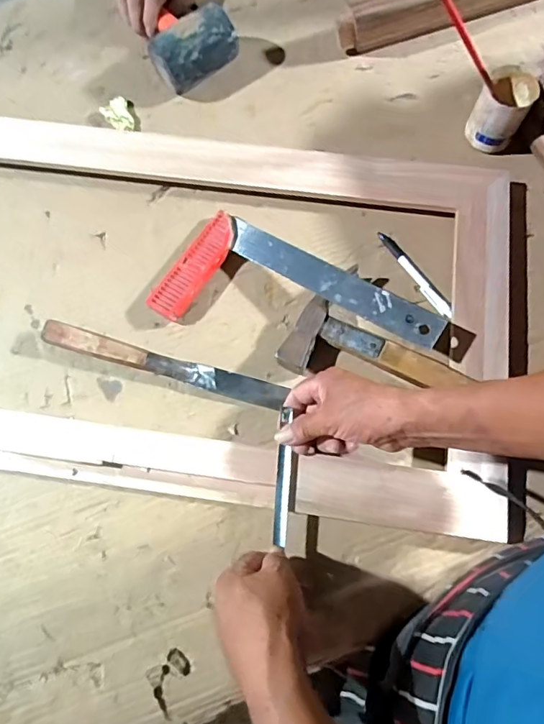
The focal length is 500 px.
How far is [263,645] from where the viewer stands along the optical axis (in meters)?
0.349

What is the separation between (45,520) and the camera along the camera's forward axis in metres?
0.521

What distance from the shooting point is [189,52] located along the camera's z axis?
615mm

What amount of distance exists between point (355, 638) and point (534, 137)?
0.606 metres

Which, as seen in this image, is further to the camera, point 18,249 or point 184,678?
point 18,249

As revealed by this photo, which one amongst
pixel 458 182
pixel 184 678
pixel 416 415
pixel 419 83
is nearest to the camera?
pixel 416 415

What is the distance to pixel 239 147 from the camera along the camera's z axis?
2.041ft

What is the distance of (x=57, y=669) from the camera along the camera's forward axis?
480 mm

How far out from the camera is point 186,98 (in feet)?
2.179

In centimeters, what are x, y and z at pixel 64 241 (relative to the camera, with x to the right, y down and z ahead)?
(-25.4, -14.7, 61.2)

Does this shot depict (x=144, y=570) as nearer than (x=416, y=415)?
No

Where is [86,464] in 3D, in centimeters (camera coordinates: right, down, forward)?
(-19.3, 10.6, 52.3)

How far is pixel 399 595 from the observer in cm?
48.7

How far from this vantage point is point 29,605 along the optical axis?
49.6cm

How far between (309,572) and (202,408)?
0.203 meters

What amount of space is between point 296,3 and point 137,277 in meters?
0.478

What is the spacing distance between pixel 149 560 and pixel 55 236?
0.396 metres

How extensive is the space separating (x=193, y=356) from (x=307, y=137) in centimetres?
32.3

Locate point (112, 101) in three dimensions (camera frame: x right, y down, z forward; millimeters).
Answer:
(-209, -343, 654)

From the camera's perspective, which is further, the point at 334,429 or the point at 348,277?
the point at 348,277

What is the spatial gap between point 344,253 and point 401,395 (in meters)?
0.228

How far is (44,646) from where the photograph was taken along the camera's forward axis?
1.593ft

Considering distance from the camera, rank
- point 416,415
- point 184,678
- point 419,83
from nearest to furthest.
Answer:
point 416,415 → point 184,678 → point 419,83
